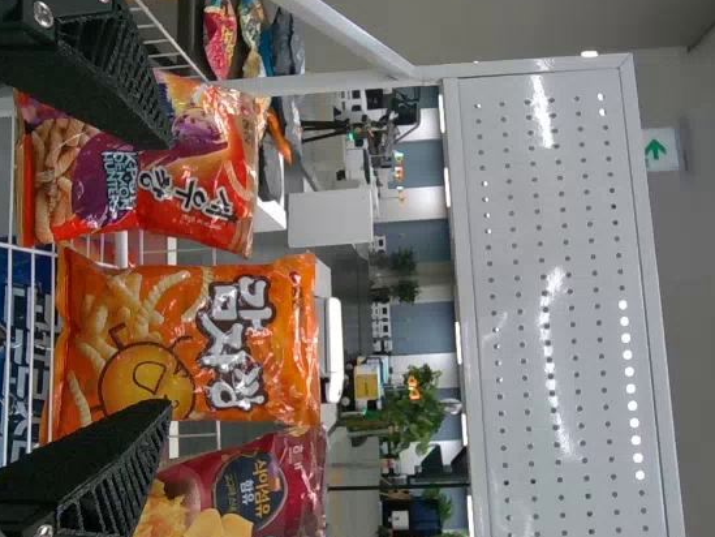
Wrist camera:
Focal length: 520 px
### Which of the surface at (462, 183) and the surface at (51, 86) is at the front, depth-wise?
The surface at (51, 86) is nearer the lens.

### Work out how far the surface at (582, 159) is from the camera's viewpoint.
Depth: 49.8 centimeters.

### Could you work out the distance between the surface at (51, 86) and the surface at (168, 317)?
~34.7 centimeters

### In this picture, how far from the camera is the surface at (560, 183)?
Looks like 49.7 centimeters.

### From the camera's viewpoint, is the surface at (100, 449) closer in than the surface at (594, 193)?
yes

